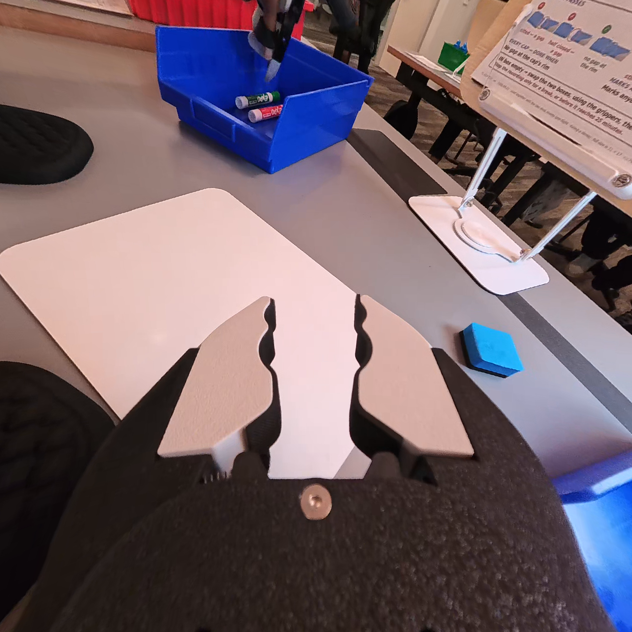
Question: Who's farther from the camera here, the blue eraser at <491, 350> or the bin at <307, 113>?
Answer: The bin.

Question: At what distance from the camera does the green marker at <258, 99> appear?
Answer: 20.1 in from the camera.

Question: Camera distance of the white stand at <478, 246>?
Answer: Maybe 16.5 in.

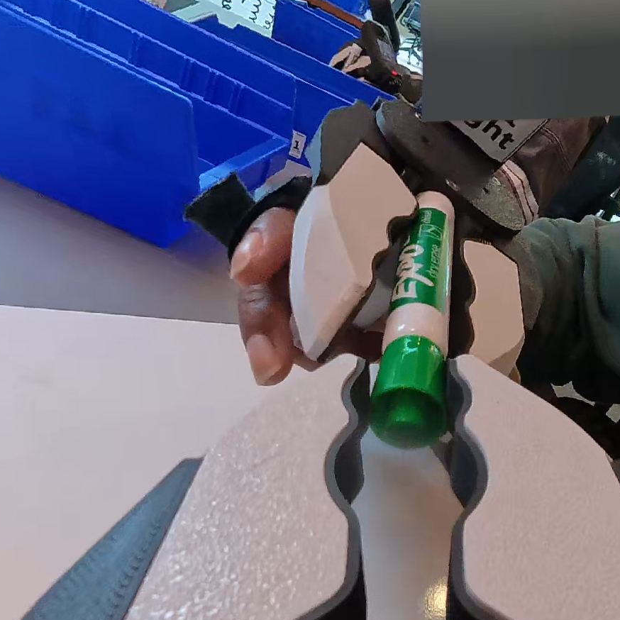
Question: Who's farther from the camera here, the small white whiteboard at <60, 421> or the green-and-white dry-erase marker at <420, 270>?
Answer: The small white whiteboard.

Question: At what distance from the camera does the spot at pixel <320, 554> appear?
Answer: 2.9 in from the camera.

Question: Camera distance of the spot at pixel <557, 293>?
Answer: Maybe 16.6 in.

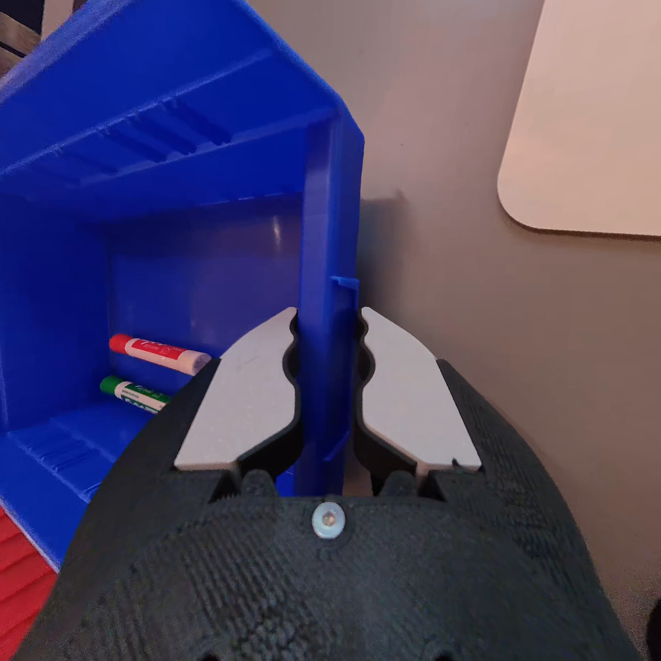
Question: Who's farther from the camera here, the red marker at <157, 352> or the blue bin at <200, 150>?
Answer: The red marker.

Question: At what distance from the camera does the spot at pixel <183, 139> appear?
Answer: 5.0 in from the camera.

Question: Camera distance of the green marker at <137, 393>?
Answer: Maybe 9.5 in.

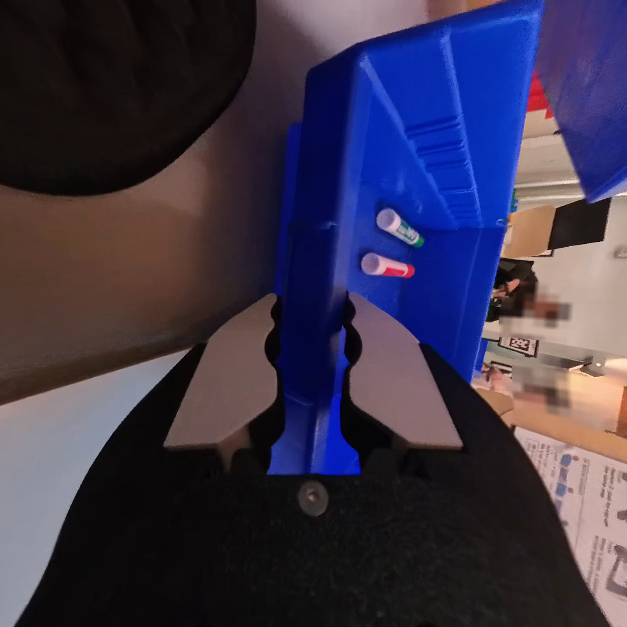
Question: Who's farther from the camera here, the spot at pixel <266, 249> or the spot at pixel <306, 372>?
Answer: The spot at pixel <266, 249>.

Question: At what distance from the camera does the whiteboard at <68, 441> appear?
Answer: 3.5 in from the camera.

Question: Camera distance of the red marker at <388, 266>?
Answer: Maybe 9.0 in.

